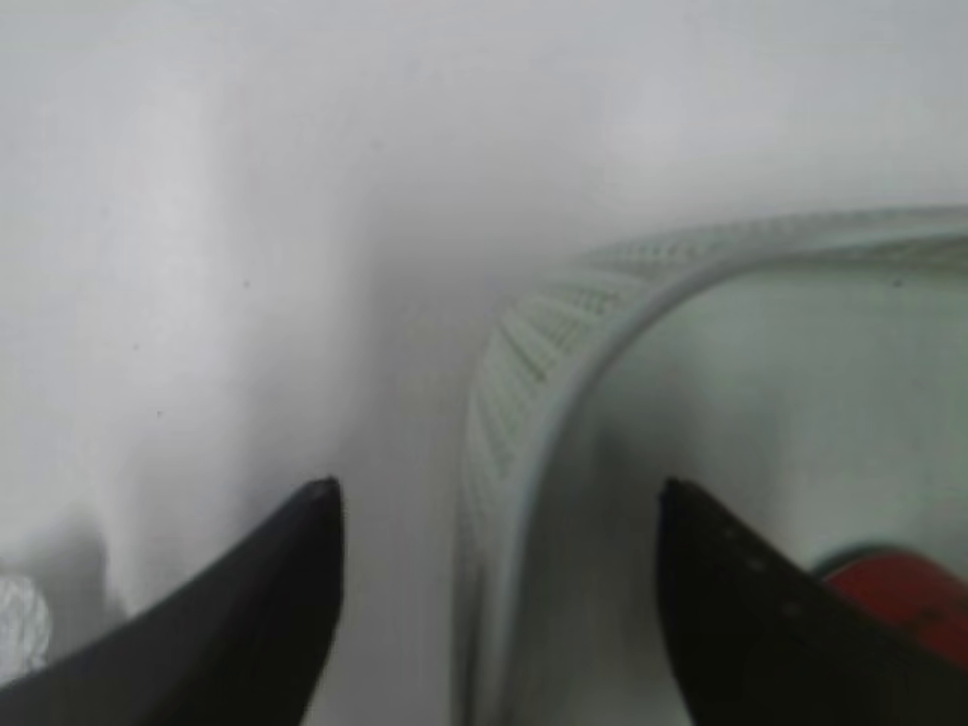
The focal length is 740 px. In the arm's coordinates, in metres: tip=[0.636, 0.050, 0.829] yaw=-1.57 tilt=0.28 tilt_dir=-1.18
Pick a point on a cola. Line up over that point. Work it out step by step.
Cola: pixel (909, 595)
Going straight down, the gripper lands at: (440, 429)
Error right in the picture ≈ 0.098 m
Error up in the picture ≈ -0.034 m
Picture right, in the arm's axes = (cos(yaw), sin(yaw)) = (cos(-1.57), sin(-1.57)) = (0.001, -1.000)
Picture up, in the arm's axes = (-sin(yaw), cos(yaw)) = (1.000, 0.001)
Move = error right × picture right + error up × picture up = 0.098 × (0.001, -1.000) + (-0.034) × (1.000, 0.001) = (-0.034, -0.098) m
New position = tip + move = (0.636, 0.050) + (-0.034, -0.098) = (0.602, -0.048) m
Distance to move = √((-0.034)² + (-0.098)²) = 0.104 m
Lined up before the move (within 0.02 m)? 0.104 ≥ 0.02, so no
